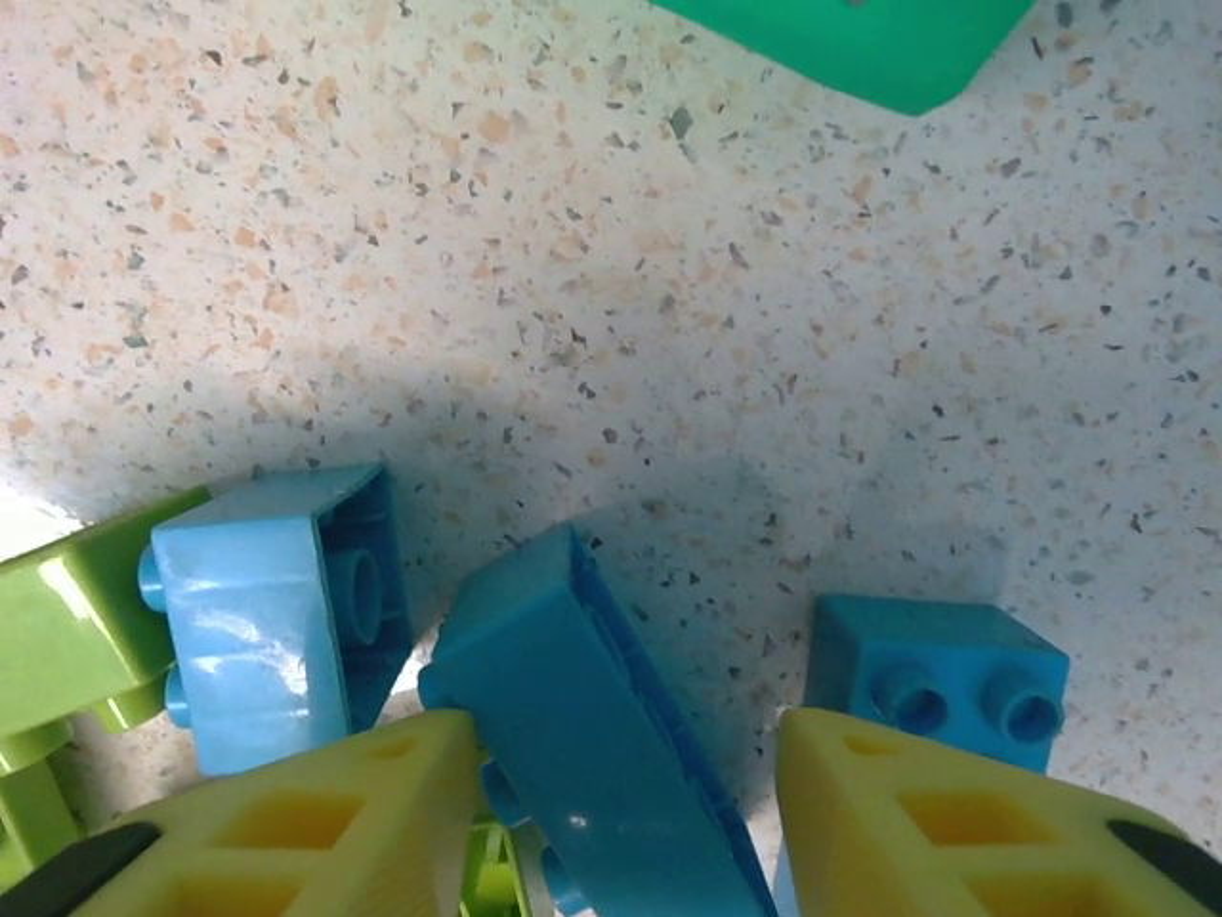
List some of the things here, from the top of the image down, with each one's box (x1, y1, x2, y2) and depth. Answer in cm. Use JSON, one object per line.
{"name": "blue toy block", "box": [139, 464, 412, 776], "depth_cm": 8.6}
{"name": "green toy block", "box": [0, 487, 208, 776], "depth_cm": 8.6}
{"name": "blue toy block", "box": [420, 525, 775, 917], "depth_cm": 9.2}
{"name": "blue toy block", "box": [804, 594, 1069, 774], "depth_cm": 10.7}

